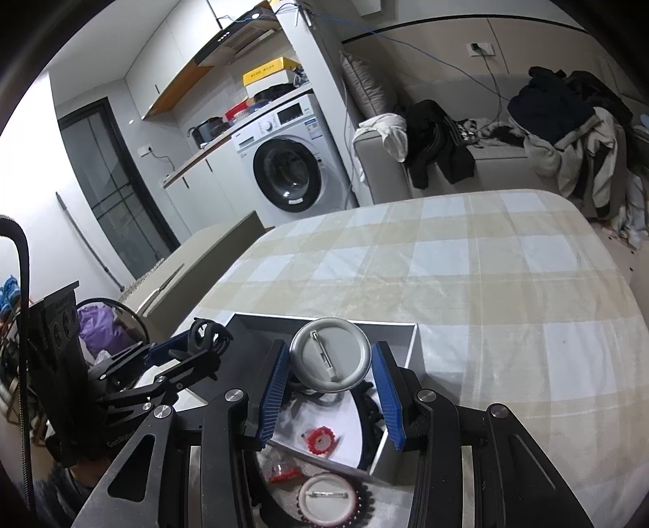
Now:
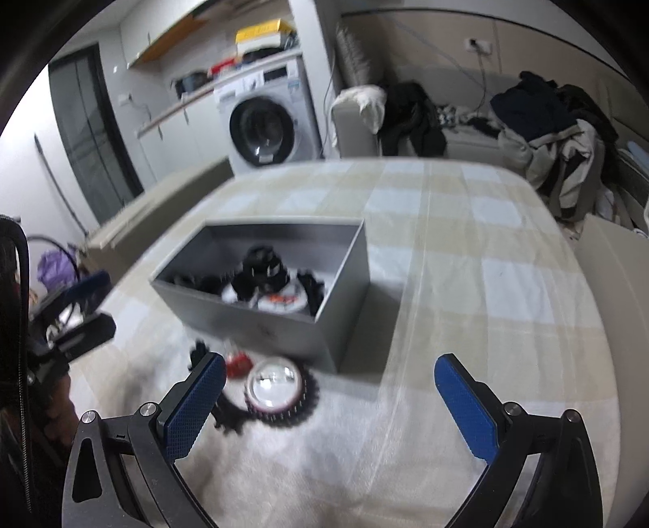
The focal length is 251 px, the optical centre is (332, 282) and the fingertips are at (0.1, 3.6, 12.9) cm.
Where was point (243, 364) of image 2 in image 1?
[293, 476]
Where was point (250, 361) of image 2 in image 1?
[301, 472]
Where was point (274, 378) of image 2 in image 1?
[327, 496]
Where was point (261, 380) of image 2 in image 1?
[314, 497]
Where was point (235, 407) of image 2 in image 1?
[288, 515]
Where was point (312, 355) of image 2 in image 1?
[366, 479]
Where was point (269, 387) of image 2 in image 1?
[322, 503]
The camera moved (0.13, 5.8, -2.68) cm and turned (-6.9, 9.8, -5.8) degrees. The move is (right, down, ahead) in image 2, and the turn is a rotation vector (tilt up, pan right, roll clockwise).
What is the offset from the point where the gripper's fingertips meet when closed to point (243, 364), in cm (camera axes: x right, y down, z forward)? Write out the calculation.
Match in image 1: (293, 476)
Lens distortion: too large to triangulate
Estimated depth ≈ 17.7 cm
Right of the camera ≈ -6.8 cm
Down from the camera ≈ 6.3 cm
Offset = (right, down, depth) - fingertips = (-6.8, 6.3, 17.7) - (0.1, 3.6, 12.9) = (-6.9, 2.7, 4.8) cm
Is that point where the fingertips would close? no
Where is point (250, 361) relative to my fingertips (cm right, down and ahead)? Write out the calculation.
Match in image 1: (301, 472)
Lens distortion: too large to triangulate
Estimated depth ≈ 18.0 cm
Right of the camera ≈ -6.3 cm
Down from the camera ≈ 6.1 cm
Offset = (right, down, depth) - fingertips = (-6.3, 6.1, 18.0) - (0.1, 3.6, 12.9) = (-6.4, 2.5, 5.1) cm
Is that point where the fingertips would close? no
